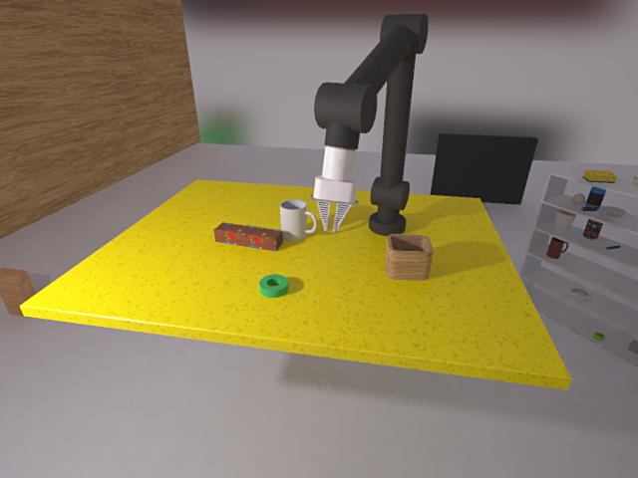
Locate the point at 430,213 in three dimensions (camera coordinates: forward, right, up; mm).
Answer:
(1229, 358, 82)

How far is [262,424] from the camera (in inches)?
61.56

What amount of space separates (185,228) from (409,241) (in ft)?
2.12

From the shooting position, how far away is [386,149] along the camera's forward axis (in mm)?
999

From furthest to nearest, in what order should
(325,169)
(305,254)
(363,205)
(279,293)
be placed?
(363,205) → (305,254) → (279,293) → (325,169)

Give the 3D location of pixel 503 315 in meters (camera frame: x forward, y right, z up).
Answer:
(0.781, 0.378, -0.156)

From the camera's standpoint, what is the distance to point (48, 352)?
191.9cm

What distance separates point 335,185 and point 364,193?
69.2 centimetres

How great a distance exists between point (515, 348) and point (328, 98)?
563 mm

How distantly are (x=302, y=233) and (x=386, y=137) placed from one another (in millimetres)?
337

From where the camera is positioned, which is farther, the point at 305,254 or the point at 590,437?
the point at 590,437

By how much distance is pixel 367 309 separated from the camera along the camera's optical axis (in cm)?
79.7

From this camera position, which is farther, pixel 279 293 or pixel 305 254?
pixel 305 254

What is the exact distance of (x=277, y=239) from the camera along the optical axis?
100.3 cm

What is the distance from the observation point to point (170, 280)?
889 mm

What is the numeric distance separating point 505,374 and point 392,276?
316 millimetres

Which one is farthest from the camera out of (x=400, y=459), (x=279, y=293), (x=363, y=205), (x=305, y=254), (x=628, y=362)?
(x=628, y=362)

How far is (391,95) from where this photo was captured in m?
0.93

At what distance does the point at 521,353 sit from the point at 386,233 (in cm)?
48.4

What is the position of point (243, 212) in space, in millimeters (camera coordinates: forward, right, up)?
(1231, -243, 85)

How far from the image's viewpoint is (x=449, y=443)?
4.899ft

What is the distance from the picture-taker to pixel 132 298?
82.8 cm
